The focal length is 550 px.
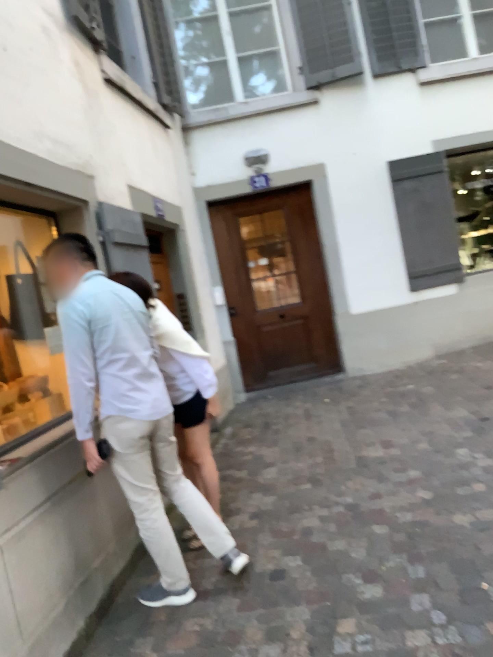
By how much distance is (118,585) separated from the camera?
270 cm

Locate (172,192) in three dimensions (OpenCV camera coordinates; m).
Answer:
(-0.62, -1.09, 4.69)

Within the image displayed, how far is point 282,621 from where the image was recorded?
223 centimetres

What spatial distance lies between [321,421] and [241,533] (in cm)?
187

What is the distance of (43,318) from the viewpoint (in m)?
3.42

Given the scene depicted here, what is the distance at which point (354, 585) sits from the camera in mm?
2352

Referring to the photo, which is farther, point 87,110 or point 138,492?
point 87,110

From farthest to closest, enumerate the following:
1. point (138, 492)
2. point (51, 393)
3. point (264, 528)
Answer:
point (51, 393)
point (264, 528)
point (138, 492)

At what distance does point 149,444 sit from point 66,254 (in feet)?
3.03

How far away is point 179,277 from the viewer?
4820 millimetres

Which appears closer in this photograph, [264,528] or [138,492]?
[138,492]

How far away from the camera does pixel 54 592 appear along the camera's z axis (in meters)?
2.21

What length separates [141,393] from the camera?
2.39 m

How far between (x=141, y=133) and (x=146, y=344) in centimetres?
245

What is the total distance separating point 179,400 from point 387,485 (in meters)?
1.31

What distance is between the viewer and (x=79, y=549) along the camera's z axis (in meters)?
2.43

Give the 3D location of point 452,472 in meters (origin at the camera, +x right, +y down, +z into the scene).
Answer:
(1.19, 0.87, 3.19)

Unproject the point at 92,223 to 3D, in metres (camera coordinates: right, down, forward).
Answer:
(-0.90, -0.58, 3.27)

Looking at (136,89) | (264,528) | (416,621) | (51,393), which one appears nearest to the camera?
(416,621)

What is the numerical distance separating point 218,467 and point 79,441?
1.92 m

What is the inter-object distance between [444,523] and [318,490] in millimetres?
870

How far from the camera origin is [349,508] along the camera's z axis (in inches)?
120
